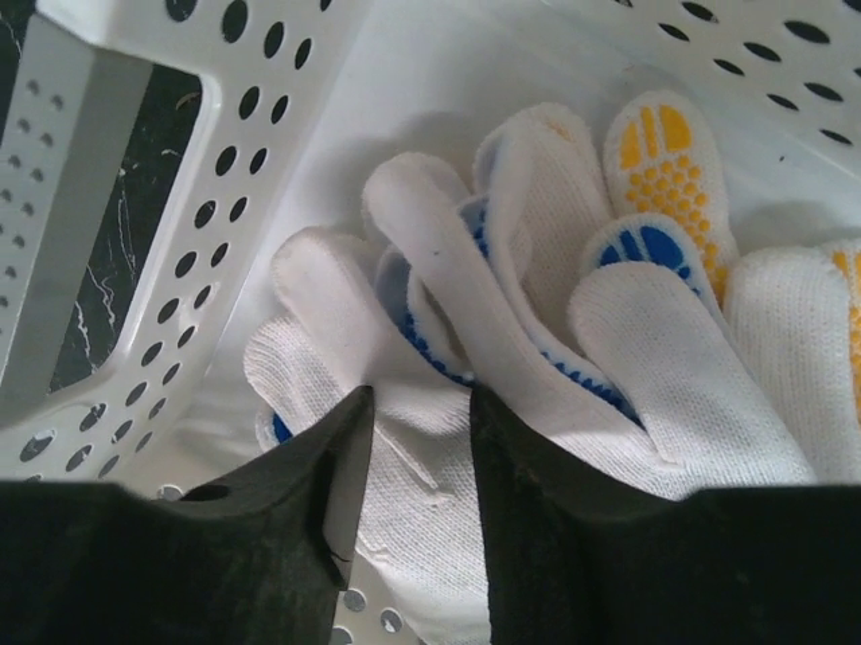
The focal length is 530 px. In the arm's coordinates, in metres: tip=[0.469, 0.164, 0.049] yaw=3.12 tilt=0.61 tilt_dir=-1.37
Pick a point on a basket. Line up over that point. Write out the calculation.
Basket: at (366, 81)
Spot straight below the gripper: (422, 397)
Offset right in the image ≈ -0.020 m
Offset up in the image ≈ 0.087 m
Image right, in the arm's axes = (cos(yaw), sin(yaw)) = (cos(3.12), sin(3.12)) = (-1.000, 0.022)
Image up, in the arm's axes = (-sin(yaw), cos(yaw)) = (-0.022, -1.000)
Move = offset right × image right + offset up × image up = -0.020 × (-1.000, 0.022) + 0.087 × (-0.022, -1.000) = (0.018, -0.087) m
New position = tip + move = (0.469, 0.164) + (0.018, -0.087) = (0.487, 0.077) m
Length of the move = √(0.018² + (-0.087)²) = 0.089 m
Already lined up (within 0.02 m)? 0.089 ≥ 0.02, so no
